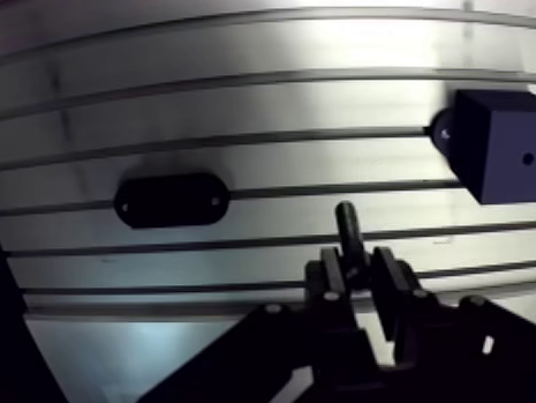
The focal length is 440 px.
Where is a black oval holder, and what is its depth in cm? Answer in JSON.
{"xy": [171, 200], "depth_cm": 36.9}
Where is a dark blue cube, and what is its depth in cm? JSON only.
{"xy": [512, 144], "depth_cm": 28.6}
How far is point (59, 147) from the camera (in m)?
0.360
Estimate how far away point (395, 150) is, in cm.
36.5
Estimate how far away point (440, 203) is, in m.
0.389
